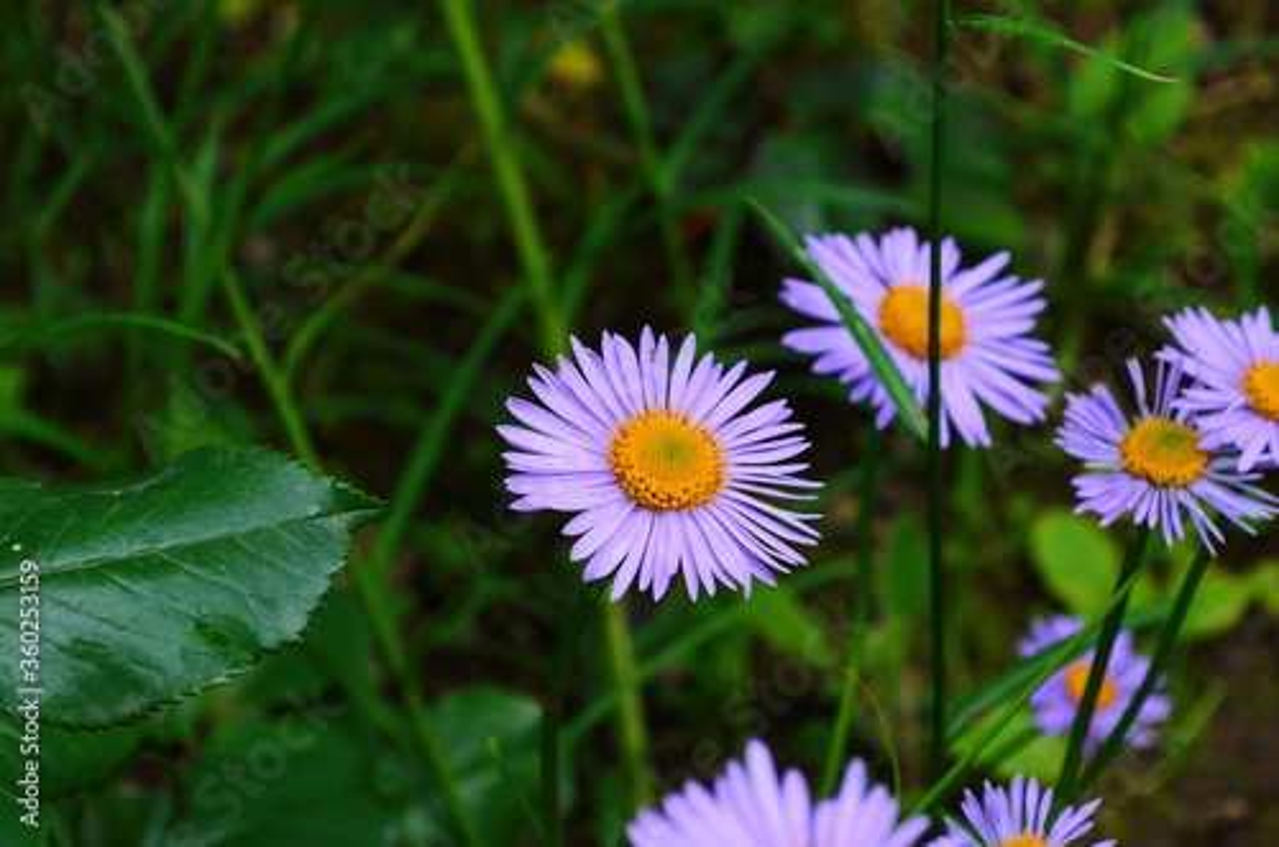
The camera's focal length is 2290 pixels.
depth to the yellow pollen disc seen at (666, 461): 11 inches.
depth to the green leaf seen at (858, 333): 12 inches.
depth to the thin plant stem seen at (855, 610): 13 inches.
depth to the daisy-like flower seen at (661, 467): 11 inches.
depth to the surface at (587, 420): 11 inches.
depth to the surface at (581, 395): 11 inches.
